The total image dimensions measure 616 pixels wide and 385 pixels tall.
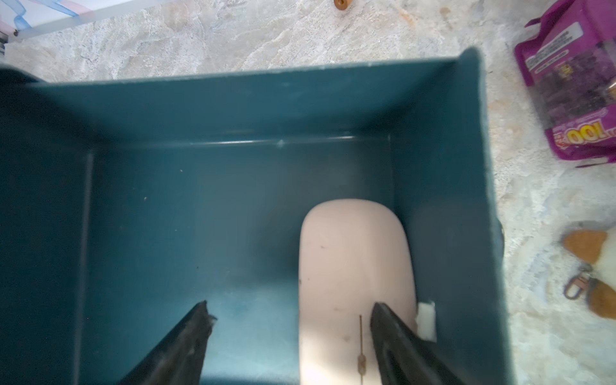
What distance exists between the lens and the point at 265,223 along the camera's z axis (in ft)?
0.44

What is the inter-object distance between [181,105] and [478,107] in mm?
115

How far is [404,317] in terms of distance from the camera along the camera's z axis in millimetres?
107

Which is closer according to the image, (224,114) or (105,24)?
(224,114)

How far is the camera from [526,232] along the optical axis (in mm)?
233

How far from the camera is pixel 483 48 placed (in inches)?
10.29

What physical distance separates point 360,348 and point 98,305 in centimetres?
15.2

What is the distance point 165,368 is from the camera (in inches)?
2.52

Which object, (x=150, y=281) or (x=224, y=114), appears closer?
(x=224, y=114)

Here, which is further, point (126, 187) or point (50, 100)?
point (126, 187)

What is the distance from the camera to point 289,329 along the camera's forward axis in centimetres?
12.6

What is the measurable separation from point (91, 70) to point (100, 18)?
0.317ft

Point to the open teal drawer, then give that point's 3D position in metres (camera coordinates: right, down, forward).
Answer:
(233, 99), at (-0.027, -0.039, 0.097)

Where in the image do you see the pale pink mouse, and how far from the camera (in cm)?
(354, 266), 11.0 cm

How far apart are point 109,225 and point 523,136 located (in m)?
0.40

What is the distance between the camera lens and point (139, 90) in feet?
0.29

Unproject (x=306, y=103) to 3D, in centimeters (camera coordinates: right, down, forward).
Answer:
(0.6, -4.0, 10.3)

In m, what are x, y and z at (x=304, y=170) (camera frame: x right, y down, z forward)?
(0.007, -0.013, 0.137)

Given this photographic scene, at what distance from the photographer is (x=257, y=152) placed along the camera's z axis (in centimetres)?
13.9
